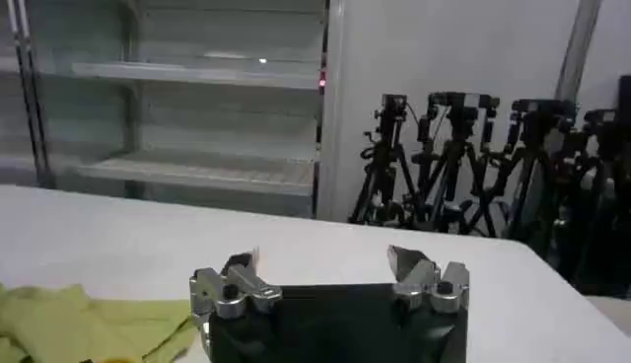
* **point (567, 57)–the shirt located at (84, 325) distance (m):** 1.89
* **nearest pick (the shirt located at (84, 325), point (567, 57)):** shirt located at (84, 325)
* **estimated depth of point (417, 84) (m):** 1.53
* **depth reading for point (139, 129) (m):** 1.54
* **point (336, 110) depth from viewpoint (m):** 1.47
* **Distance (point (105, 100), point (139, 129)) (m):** 0.20
